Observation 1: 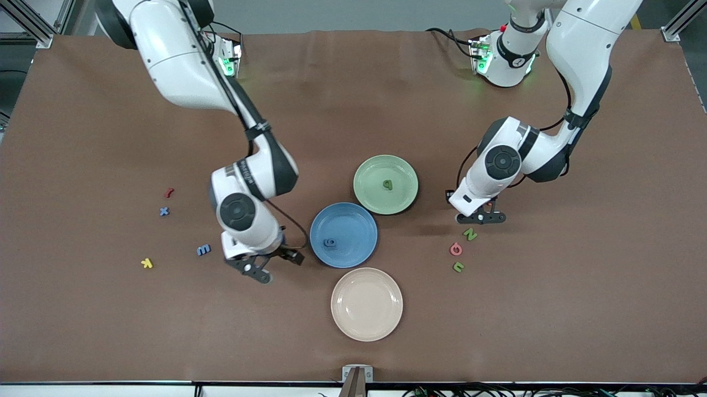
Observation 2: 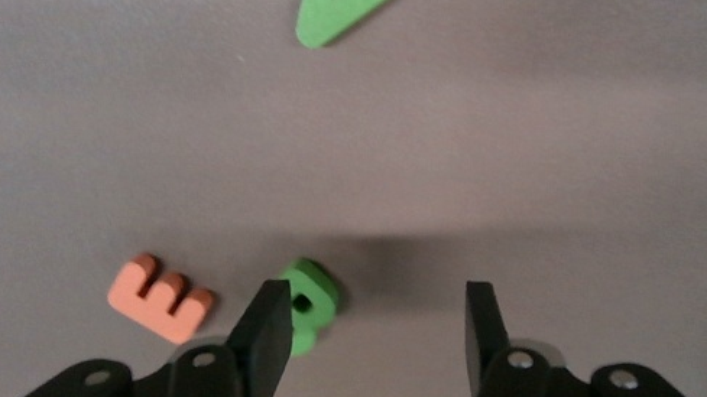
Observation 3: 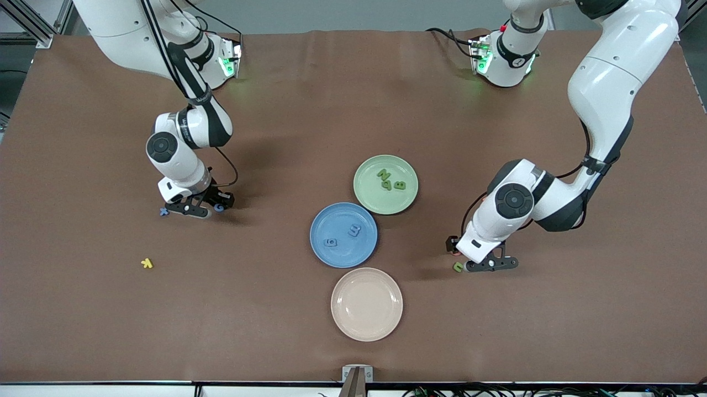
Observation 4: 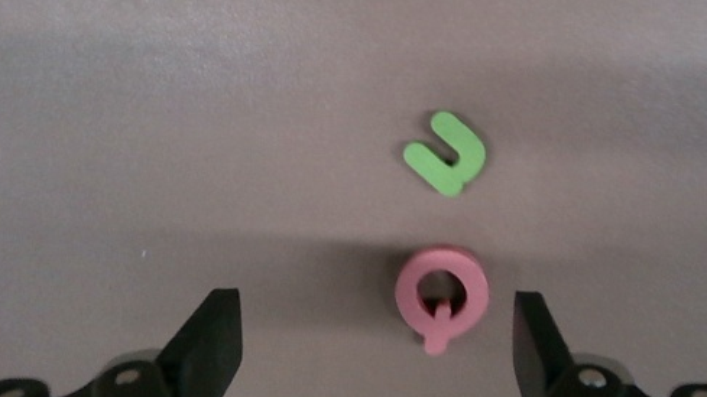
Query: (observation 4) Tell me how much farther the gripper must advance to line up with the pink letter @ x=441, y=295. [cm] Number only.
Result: 4.1
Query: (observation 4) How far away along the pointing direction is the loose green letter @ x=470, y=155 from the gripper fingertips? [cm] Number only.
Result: 3.3
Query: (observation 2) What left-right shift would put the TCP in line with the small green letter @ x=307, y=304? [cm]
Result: left by 2.6
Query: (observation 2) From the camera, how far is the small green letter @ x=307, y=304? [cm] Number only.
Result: 19.3
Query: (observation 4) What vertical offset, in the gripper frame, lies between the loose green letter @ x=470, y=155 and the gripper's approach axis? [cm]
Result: up by 4.7
